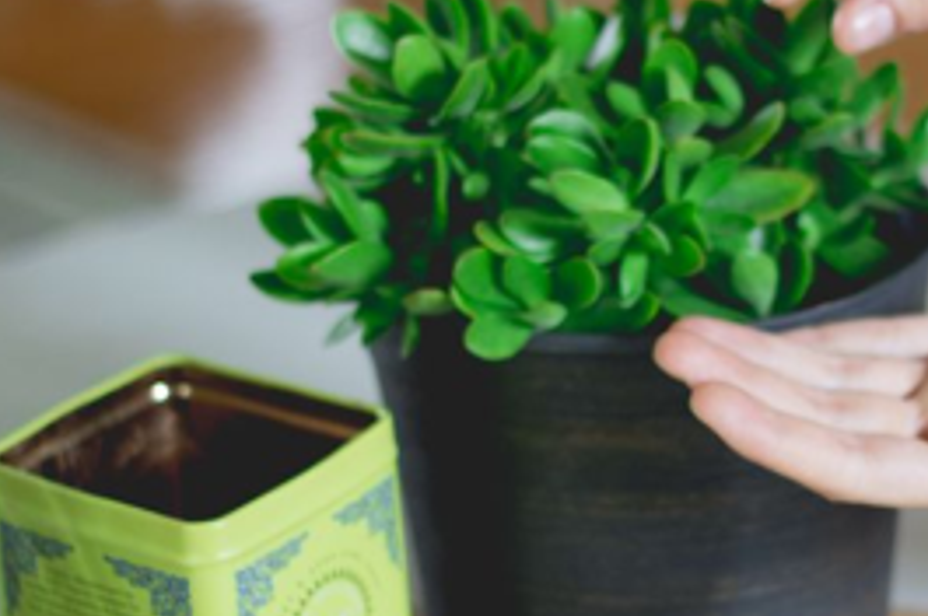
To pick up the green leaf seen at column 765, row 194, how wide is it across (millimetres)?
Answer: 14 millimetres
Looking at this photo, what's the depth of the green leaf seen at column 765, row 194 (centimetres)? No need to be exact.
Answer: 90 centimetres
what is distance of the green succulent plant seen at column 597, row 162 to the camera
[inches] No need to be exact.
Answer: 35 inches
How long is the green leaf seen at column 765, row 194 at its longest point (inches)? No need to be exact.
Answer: 1 inch
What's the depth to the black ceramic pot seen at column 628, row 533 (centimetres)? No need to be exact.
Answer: 90 centimetres
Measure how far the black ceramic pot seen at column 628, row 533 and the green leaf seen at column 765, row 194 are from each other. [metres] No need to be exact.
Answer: 0.10 metres
